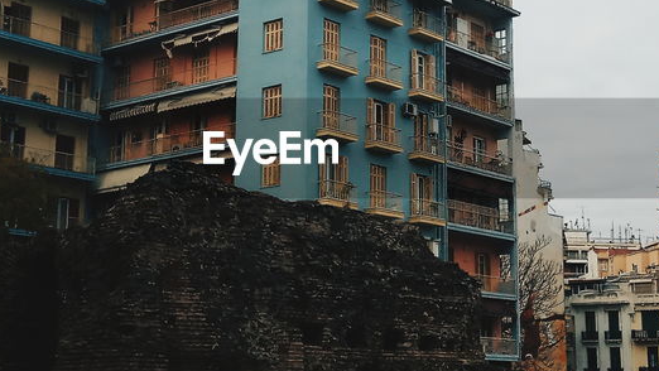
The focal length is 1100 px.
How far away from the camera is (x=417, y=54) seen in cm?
4113

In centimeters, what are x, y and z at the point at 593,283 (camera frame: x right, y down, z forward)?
(1785, 660, 7312)

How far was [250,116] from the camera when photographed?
37598 millimetres

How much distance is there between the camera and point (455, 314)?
17.4 m

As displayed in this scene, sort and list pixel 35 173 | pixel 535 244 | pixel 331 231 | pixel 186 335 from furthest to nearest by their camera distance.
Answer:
1. pixel 535 244
2. pixel 35 173
3. pixel 331 231
4. pixel 186 335

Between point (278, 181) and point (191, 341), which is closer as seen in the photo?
point (191, 341)

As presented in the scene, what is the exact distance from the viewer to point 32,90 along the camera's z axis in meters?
41.6

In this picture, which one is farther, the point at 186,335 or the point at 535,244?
the point at 535,244

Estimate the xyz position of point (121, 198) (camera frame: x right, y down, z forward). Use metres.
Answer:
(-2.53, 0.16, 13.74)

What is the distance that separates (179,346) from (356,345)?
12.6 ft

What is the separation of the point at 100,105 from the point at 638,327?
37236mm

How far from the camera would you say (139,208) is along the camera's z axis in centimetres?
1331

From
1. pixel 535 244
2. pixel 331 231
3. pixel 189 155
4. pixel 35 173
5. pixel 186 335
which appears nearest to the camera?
pixel 186 335

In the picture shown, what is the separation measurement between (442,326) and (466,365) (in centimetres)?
78

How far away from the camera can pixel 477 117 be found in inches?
1747

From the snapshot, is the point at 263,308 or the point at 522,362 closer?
the point at 263,308

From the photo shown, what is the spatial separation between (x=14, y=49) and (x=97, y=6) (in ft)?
13.8

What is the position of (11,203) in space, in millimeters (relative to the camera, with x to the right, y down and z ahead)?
(-8247, 460, 29422)

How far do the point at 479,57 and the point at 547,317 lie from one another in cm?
1543

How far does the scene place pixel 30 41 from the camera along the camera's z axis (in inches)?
1597

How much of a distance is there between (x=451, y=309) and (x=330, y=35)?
21.4 meters

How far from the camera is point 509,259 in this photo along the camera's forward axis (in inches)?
1749

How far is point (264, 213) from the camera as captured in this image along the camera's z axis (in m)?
14.9
